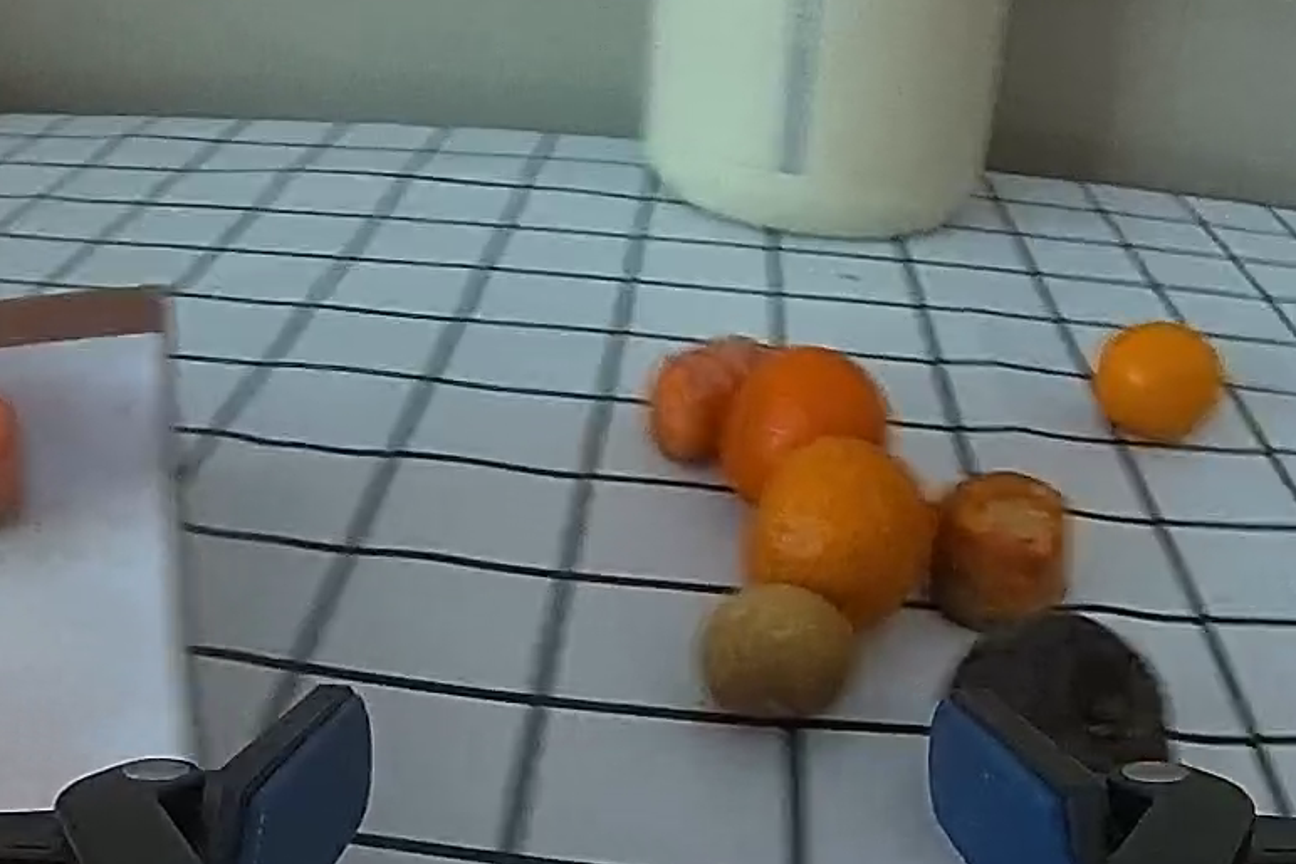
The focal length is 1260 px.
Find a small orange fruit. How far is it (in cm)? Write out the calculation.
Location: (1154, 374)
Opposite edges: (1158, 322), (1158, 440)
Apparent size = 440 - 322 = 118 px
Real size ~ 3.2 cm
Depth = focal length * real size / apparent size = 1260 * 3.2 / 118 = 34.2 cm
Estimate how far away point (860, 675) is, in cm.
23.8
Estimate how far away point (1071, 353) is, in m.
0.377
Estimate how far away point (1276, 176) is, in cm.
55.6
